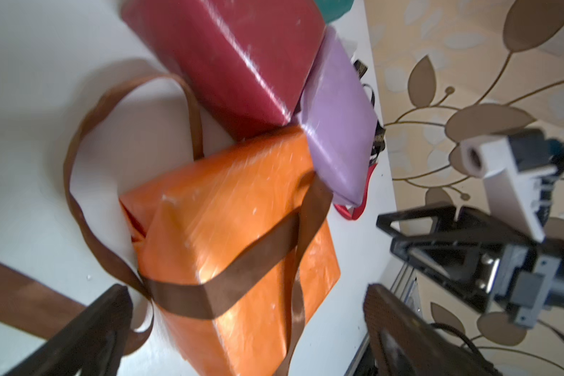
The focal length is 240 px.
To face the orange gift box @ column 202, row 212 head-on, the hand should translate 1.0 in left and 0.2 in up.
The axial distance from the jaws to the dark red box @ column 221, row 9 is 4.6 in.
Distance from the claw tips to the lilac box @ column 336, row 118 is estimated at 7.7 in.
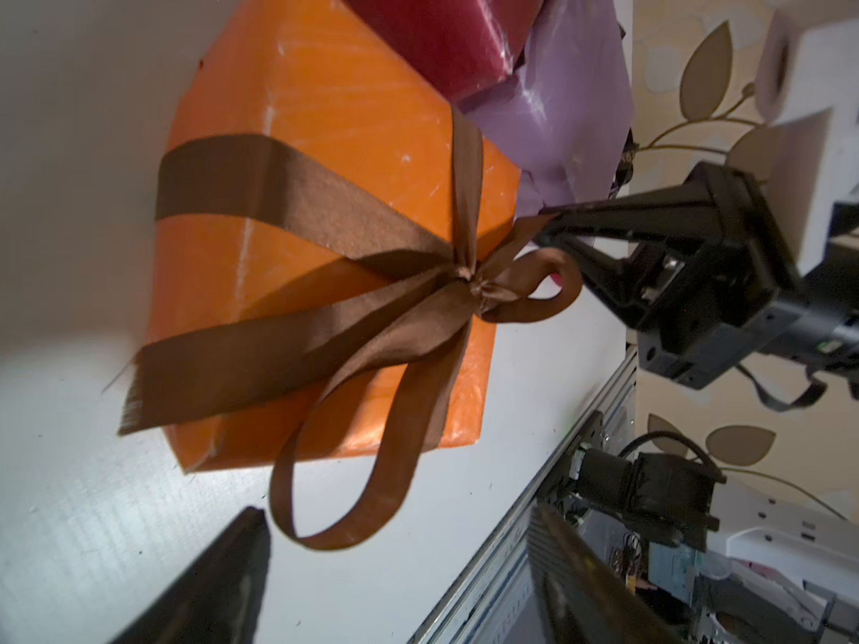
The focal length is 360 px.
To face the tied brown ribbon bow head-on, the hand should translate 1.9 in left and 1.4 in up.
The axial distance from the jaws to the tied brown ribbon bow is 0.6 in.
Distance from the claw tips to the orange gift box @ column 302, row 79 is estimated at 4.6 in.
